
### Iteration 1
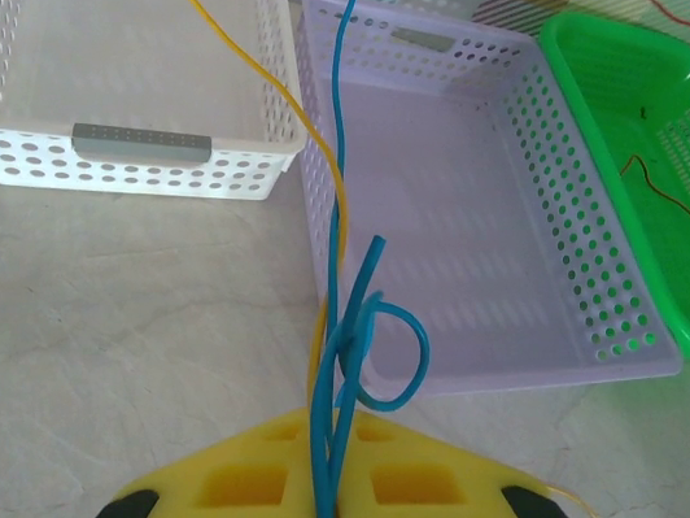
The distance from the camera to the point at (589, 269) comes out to 44.5 cm.

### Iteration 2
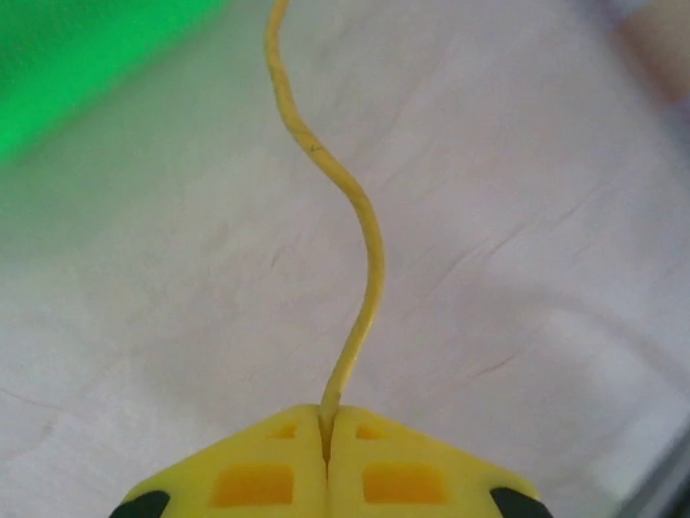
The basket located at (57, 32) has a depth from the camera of 27.0 cm.
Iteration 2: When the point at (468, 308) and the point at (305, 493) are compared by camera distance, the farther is the point at (468, 308).
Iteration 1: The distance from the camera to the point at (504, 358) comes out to 42.0 cm.
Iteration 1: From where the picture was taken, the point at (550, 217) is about 48.6 cm away.
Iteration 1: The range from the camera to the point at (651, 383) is 47.0 cm.
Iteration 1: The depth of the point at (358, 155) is 46.1 cm.
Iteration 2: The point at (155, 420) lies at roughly 25.3 cm from the camera.
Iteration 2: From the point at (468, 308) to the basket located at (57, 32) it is 28.8 cm.
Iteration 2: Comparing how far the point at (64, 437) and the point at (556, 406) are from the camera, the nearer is the point at (64, 437).
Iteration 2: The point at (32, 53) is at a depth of 26.3 cm.
